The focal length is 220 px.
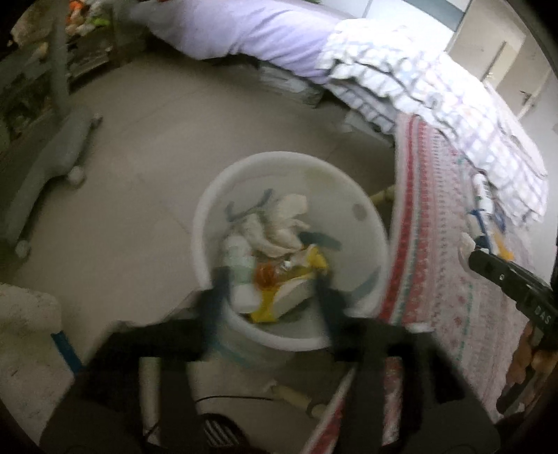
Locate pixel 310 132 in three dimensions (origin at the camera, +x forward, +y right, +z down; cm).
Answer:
(70.3, 14.0, -30.6)

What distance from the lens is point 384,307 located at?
0.560ft

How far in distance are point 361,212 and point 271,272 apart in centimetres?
12.4

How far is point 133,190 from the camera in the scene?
0.483 m

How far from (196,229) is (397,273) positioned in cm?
19.0

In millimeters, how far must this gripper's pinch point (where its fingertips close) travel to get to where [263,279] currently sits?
118

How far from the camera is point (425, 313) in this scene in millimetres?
156

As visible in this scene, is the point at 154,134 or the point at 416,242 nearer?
the point at 416,242

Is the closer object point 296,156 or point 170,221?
point 296,156

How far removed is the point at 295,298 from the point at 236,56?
1.026 meters

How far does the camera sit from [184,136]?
1.947ft

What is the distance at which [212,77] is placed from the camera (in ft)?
2.558

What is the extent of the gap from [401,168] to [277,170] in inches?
6.90

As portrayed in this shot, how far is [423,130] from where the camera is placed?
1.000 ft

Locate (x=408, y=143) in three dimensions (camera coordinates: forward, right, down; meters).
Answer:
(0.276, 0.219, -0.121)

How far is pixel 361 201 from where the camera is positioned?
0.212m

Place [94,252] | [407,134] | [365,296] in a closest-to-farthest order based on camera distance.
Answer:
[365,296] < [407,134] < [94,252]

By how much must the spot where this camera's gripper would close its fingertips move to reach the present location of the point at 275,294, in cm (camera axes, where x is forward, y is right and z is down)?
(10.7, 0.6, 5.1)

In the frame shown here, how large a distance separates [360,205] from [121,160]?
641mm

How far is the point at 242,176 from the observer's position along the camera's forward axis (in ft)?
0.656

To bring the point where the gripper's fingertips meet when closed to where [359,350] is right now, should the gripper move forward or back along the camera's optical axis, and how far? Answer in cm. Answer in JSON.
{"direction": "back", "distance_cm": 8.1}

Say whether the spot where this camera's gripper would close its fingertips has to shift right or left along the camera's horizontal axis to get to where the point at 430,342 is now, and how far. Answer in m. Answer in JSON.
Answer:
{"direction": "right", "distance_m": 0.052}

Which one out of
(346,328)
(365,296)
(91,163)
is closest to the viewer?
(346,328)

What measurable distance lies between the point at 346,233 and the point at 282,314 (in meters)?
0.121

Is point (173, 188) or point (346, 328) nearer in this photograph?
point (346, 328)

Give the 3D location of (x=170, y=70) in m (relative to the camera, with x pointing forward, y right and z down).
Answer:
(0.784, -0.493, -0.735)

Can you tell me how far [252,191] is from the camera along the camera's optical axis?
24.3 cm
